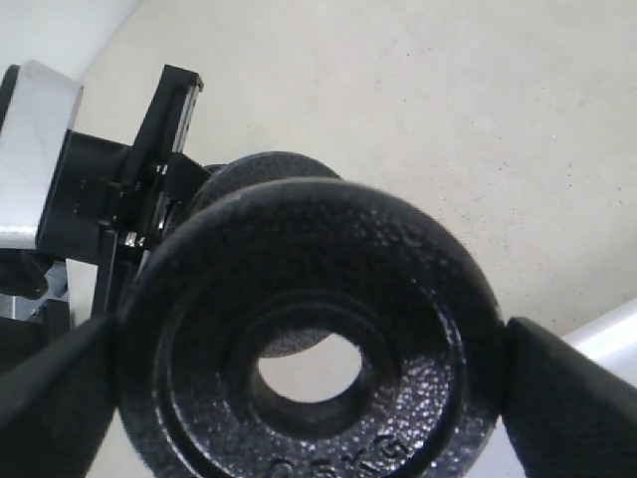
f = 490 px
What depth would a depth sensor at the camera report for the spot at pixel (487, 424)? I need it in m. Answer: 0.102 m
In the actual world, the spot at pixel (252, 23) is how far from the spot at pixel (118, 181)? I need it in m. Answer: 0.389 m
Now find how far the spot at pixel (528, 152) is from the spot at pixel (42, 206). I need it in m. Answer: 0.268 m
The spot at pixel (607, 383) is how far from the camera? I need it in m. Answer: 0.081 m
Identify the one closer to the camera: the spot at pixel (528, 152) or the spot at pixel (42, 206). Answer: the spot at pixel (42, 206)
Give the 3D distance separating the spot at pixel (607, 383) and the spot at pixel (487, 424). I need it in m. Answer: 0.029 m
